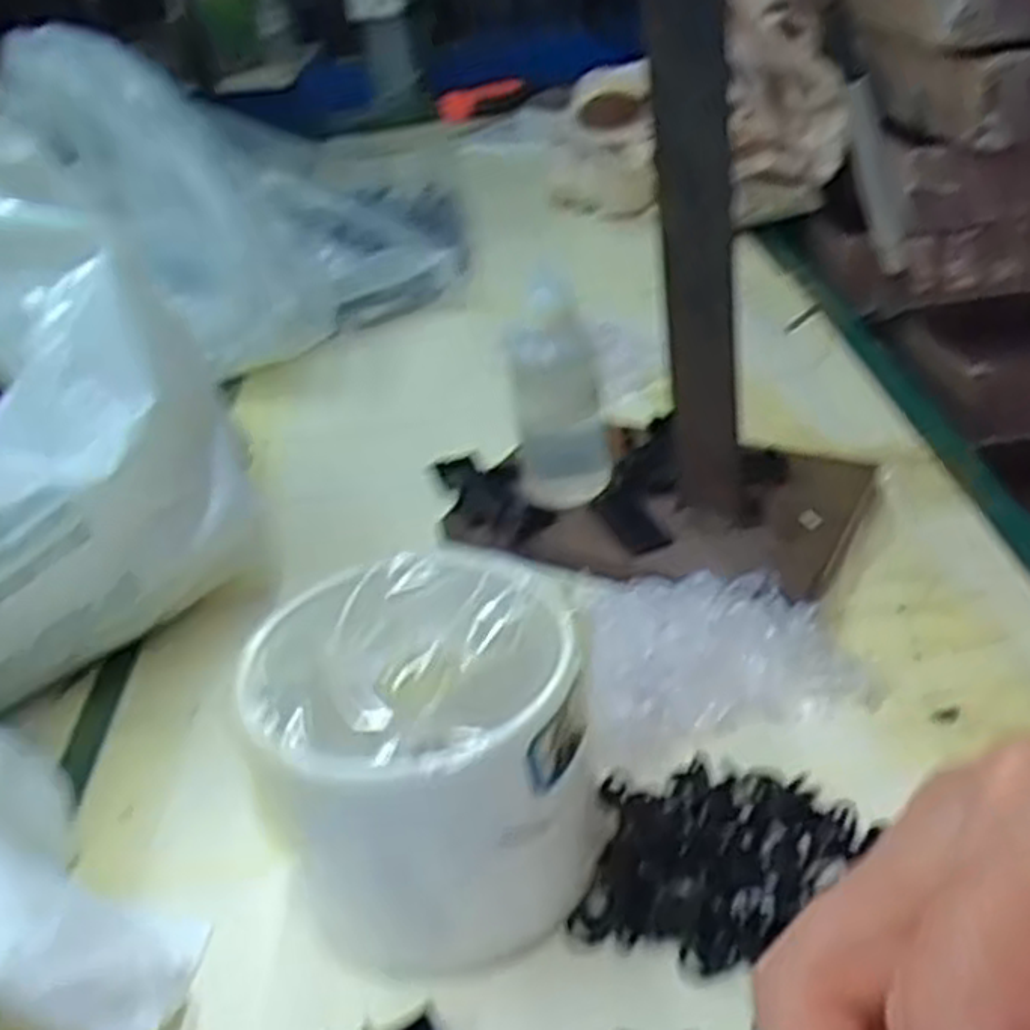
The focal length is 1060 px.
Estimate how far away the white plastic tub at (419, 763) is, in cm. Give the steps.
Endpoints: (419, 552), (419, 979)
Physical size ~ 11.1 cm
Size in pixels = 979 - 552 = 427 px
Distance = focal length * physical size / size in pixels = 1060 * 11.1 / 427 = 27.6 cm
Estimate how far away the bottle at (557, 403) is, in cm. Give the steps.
Endpoints: (542, 270), (571, 507)
Physical size ~ 9.2 cm
Size in pixels = sqrt((571 - 542)**2 + (507 - 270)**2) = 239 px
Distance = focal length * physical size / size in pixels = 1060 * 9.2 / 239 = 40.8 cm
